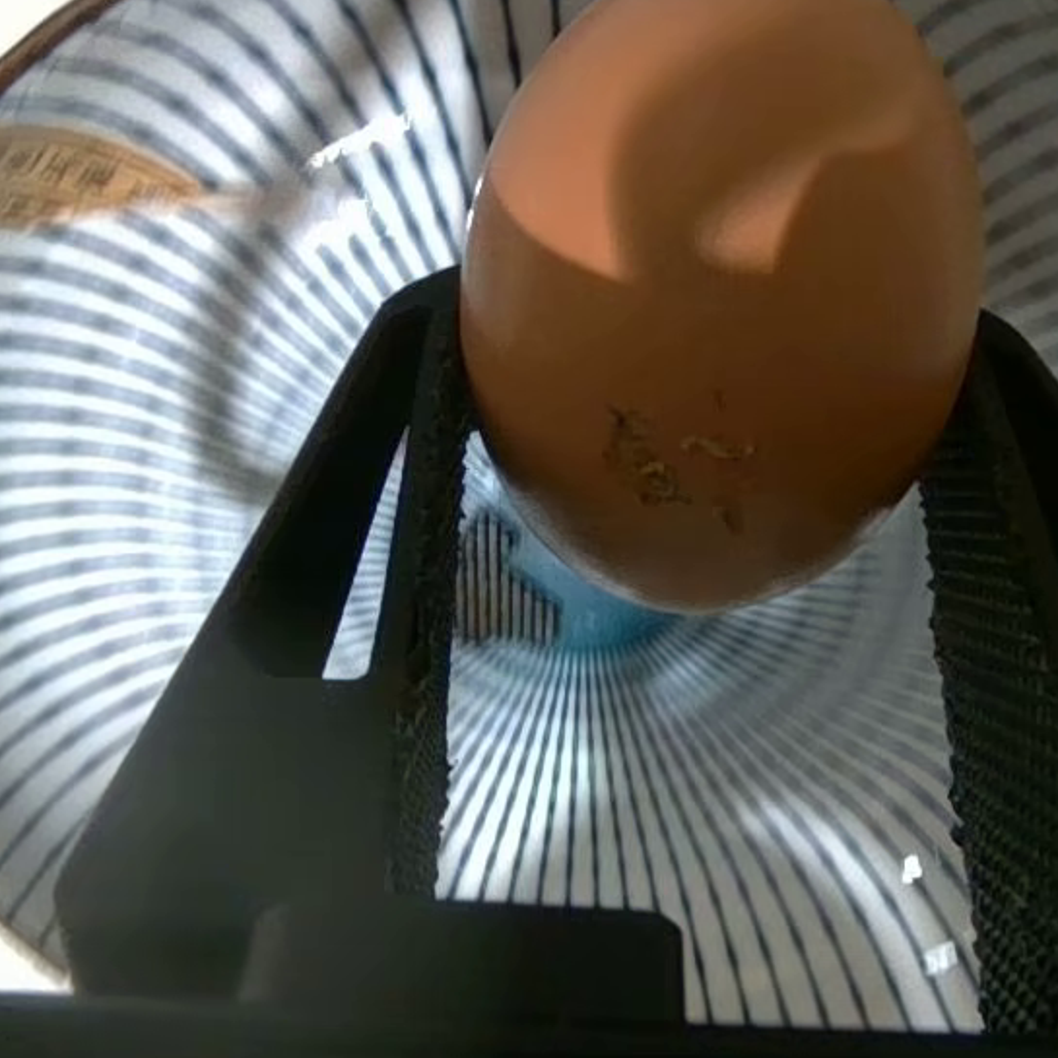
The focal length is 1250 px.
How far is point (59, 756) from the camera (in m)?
0.175
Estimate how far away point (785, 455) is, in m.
0.100
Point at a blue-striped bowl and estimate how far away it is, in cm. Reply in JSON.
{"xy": [105, 461], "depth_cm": 16.3}
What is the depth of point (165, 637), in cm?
17.7
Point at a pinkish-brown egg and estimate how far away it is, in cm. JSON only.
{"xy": [717, 266], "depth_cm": 9.3}
